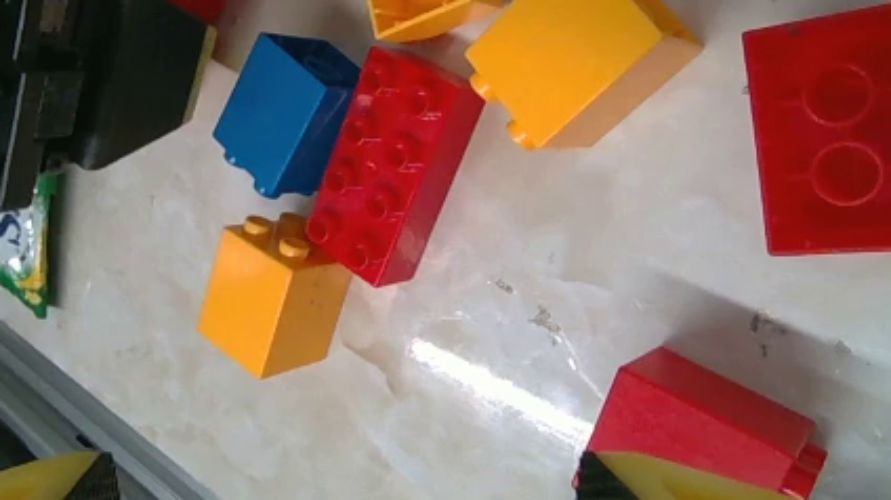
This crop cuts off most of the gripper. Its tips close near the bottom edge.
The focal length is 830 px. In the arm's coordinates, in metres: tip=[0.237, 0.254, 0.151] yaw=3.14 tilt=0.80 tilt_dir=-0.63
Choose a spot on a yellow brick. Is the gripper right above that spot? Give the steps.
Yellow brick: at (589, 40)
Where the gripper would land: (711, 315)
Offset right in the image ≈ -0.016 m
Offset up in the image ≈ 0.065 m
Image right, in the arm's axes = (cos(yaw), sin(yaw)) = (cos(3.14), sin(3.14)) = (-1.000, 0.002)
Image up, in the arm's axes = (-sin(yaw), cos(yaw)) = (-0.002, -1.000)
Move = offset right · image right + offset up · image up = -0.016 · (-1.000, 0.002) + 0.065 · (-0.002, -1.000) = (0.016, -0.065) m
Target = tip + move = (0.237, 0.254) + (0.016, -0.065) = (0.253, 0.189) m
Distance to move = √(0.016² + (-0.065)²) = 0.067 m
Lined up (within 0.02 m)? 0.067 ≥ 0.02, so no
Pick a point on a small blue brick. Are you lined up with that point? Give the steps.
Small blue brick: at (276, 131)
Where the gripper would land: (711, 315)
Offset right in the image ≈ -0.113 m
Offset up in the image ≈ 0.048 m
Image right, in the arm's axes = (cos(yaw), sin(yaw)) = (cos(3.14), sin(3.14)) = (-1.000, 0.002)
Image up, in the arm's axes = (-sin(yaw), cos(yaw)) = (-0.002, -1.000)
Move = offset right · image right + offset up · image up = -0.113 · (-1.000, 0.002) + 0.048 · (-0.002, -1.000) = (0.113, -0.048) m
Target = tip + move = (0.237, 0.254) + (0.113, -0.048) = (0.350, 0.206) m
Distance to move = √(0.113² + (-0.048)²) = 0.123 m
Lined up (within 0.02 m)? 0.123 ≥ 0.02, so no
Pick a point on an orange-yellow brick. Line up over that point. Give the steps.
Orange-yellow brick: at (276, 288)
Where the gripper would land: (711, 315)
Offset right in the image ≈ -0.114 m
Offset up in the image ≈ 0.000 m
Image right, in the arm's axes = (cos(yaw), sin(yaw)) = (cos(3.14), sin(3.14)) = (-1.000, 0.002)
Image up, in the arm's axes = (-sin(yaw), cos(yaw)) = (-0.002, -1.000)
Move = offset right · image right + offset up · image up = -0.114 · (-1.000, 0.002) + 0.000 · (-0.002, -1.000) = (0.114, 0.000) m
Target = tip + move = (0.237, 0.254) + (0.114, 0.000) = (0.351, 0.254) m
Distance to move = √(0.114² + 0.000²) = 0.114 m
Already lined up (within 0.02 m)? 0.114 ≥ 0.02, so no
